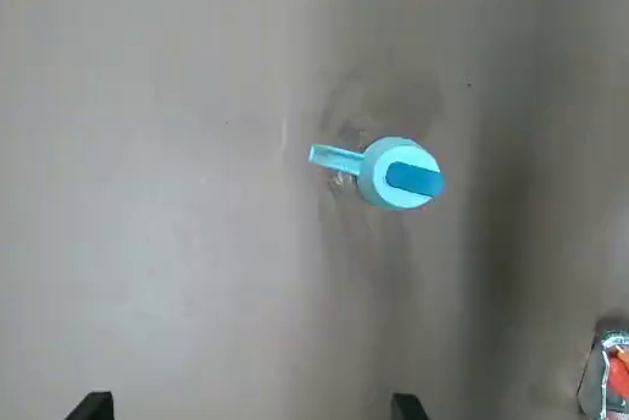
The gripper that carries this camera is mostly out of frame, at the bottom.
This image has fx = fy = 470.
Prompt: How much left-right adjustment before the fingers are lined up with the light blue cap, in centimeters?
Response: Right: 10.2 cm

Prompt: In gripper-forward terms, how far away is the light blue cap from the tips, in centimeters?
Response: About 26.0 cm

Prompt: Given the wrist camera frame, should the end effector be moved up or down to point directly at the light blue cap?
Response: Up

